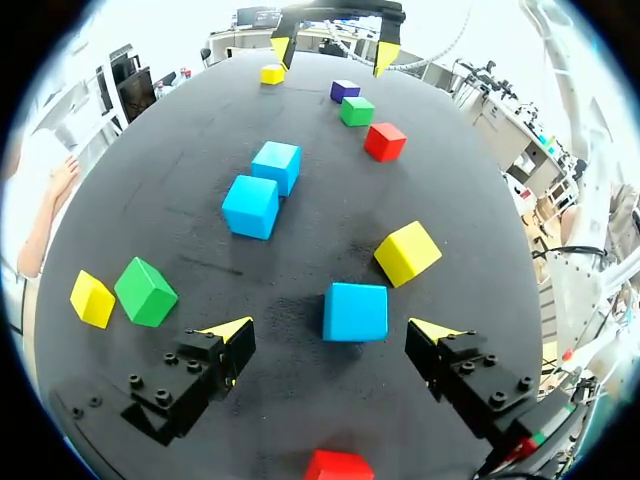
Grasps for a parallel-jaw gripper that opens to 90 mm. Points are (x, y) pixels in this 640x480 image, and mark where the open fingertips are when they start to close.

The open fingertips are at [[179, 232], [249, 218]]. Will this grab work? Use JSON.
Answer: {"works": false, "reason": "finger_hits_object"}

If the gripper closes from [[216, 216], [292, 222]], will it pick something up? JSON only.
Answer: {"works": true}

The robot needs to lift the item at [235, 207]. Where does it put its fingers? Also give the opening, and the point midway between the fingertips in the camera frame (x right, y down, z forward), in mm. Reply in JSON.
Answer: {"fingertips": [[210, 213], [300, 223]], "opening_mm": 70, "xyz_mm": [-56, -19, 145]}

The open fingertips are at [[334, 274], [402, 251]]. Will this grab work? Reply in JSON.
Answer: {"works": false, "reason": "finger_hits_object"}

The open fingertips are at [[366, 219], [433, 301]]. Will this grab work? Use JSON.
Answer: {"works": true}

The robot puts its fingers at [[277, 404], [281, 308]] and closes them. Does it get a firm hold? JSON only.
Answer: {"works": false, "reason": "misses"}

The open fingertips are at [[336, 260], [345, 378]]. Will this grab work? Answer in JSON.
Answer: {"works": true}

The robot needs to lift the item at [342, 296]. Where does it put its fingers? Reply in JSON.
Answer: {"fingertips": [[305, 316], [389, 317]]}

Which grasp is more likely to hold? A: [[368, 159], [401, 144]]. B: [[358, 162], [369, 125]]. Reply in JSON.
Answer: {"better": "A", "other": "slips"}

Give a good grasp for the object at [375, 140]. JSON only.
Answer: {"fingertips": [[358, 132], [396, 167]]}

